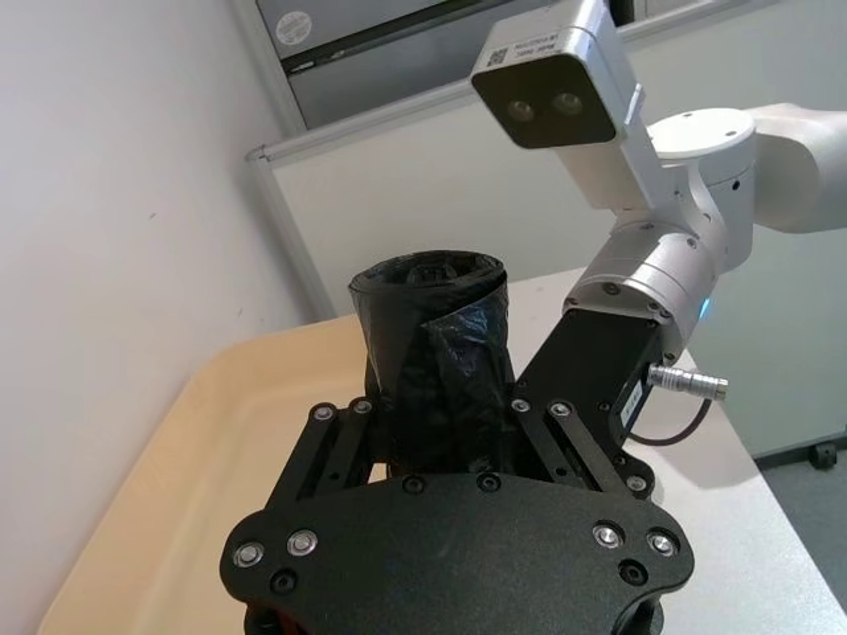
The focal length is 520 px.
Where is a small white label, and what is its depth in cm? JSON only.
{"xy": [295, 25], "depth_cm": 93.6}
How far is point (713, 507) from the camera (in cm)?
37.0
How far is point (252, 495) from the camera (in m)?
0.531
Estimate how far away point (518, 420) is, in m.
0.152
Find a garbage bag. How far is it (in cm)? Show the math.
Pixel: (430, 307)
Opposite edges: (368, 367), (508, 358)
Size in the image = sqrt((508 - 368)^2 + (367 - 358)^2) = 140 px
True size ≈ 4.1 cm
Distance = focal length * true size / size in the image = 520 * 4.1 / 140 = 15.2 cm
